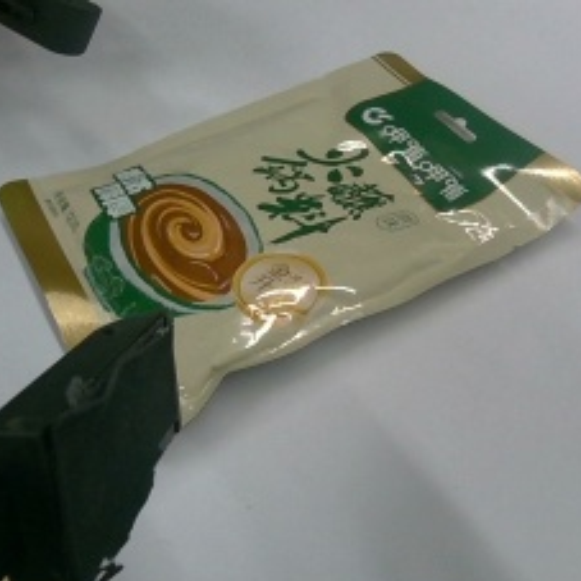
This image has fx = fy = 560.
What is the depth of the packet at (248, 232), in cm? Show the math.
True size ≈ 18.3 cm
Endpoints: (58, 321), (492, 120)
Size in pixels = √((492 − 58)² + (321 − 120)²) = 478 px
Distance from the camera = focal length × true size ÷ size in pixels = 560 × 18.3 ÷ 478 = 21.4 cm
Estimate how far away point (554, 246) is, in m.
0.210
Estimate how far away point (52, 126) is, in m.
0.240
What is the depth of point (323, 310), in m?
0.173
